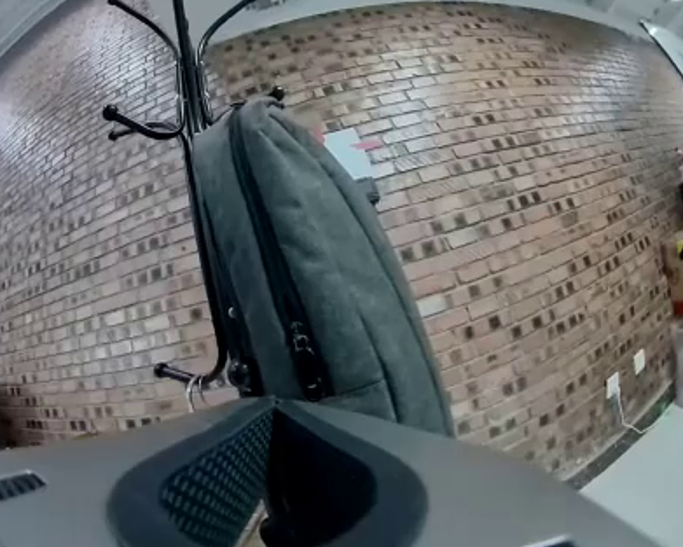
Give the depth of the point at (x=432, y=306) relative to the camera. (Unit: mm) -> 852 millimeters
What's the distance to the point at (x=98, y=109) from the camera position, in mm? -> 888 millimeters
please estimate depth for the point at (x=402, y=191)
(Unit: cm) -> 89.7 centimeters
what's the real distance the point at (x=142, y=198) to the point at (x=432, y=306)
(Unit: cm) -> 114.4 centimeters
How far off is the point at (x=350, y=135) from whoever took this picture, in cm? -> 91.6 centimeters
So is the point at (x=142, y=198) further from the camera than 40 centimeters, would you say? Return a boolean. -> true
